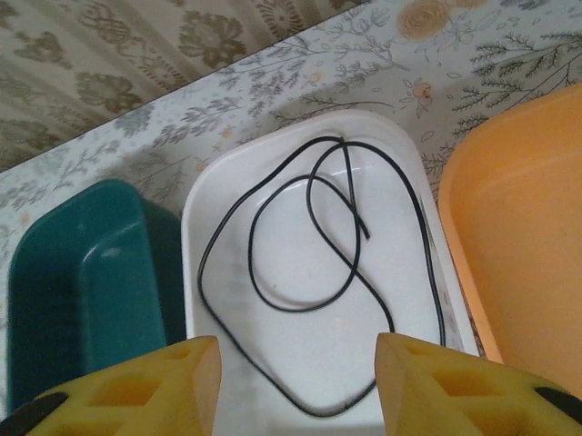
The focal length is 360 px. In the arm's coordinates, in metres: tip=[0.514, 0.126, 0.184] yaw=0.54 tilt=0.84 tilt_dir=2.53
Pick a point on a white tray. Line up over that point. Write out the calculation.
White tray: at (291, 263)
Spot straight below the gripper: (396, 337)
Error right in the image ≈ -0.074 m
Error up in the image ≈ 0.055 m
Image right, in the arm's axes = (cos(yaw), sin(yaw)) = (cos(0.54), sin(0.54)) = (0.858, 0.514)
Image up, in the arm's axes = (-sin(yaw), cos(yaw)) = (-0.514, 0.858)
Move = error right × image right + error up × image up = -0.074 × (0.858, 0.514) + 0.055 × (-0.514, 0.858) = (-0.092, 0.009) m
Target = tip + move = (0.514, 0.126) + (-0.092, 0.009) = (0.422, 0.135) m
Distance to move = √((-0.092)² + 0.009²) = 0.092 m
Lined up before the move (within 0.02 m)? 0.092 ≥ 0.02, so no
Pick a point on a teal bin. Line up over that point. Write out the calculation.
Teal bin: at (83, 291)
Spot straight below the gripper: (396, 337)
Error right in the image ≈ -0.305 m
Error up in the image ≈ 0.046 m
Image right, in the arm's axes = (cos(yaw), sin(yaw)) = (cos(0.54), sin(0.54)) = (0.858, 0.514)
Image up, in the arm's axes = (-sin(yaw), cos(yaw)) = (-0.514, 0.858)
Move = error right × image right + error up × image up = -0.305 × (0.858, 0.514) + 0.046 × (-0.514, 0.858) = (-0.285, -0.117) m
Target = tip + move = (0.514, 0.126) + (-0.285, -0.117) = (0.229, 0.009) m
Distance to move = √((-0.285)² + (-0.117)²) = 0.308 m
Lined up before the move (within 0.02 m)? 0.308 ≥ 0.02, so no
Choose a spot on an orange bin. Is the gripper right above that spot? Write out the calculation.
Orange bin: at (518, 228)
Spot straight below the gripper: (396, 337)
Error right in the image ≈ 0.081 m
Error up in the image ≈ 0.063 m
Image right, in the arm's axes = (cos(yaw), sin(yaw)) = (cos(0.54), sin(0.54)) = (0.858, 0.514)
Image up, in the arm's axes = (-sin(yaw), cos(yaw)) = (-0.514, 0.858)
Move = error right × image right + error up × image up = 0.081 × (0.858, 0.514) + 0.063 × (-0.514, 0.858) = (0.037, 0.096) m
Target = tip + move = (0.514, 0.126) + (0.037, 0.096) = (0.551, 0.222) m
Distance to move = √(0.037² + 0.096²) = 0.103 m
Lined up (within 0.02 m)? 0.103 ≥ 0.02, so no
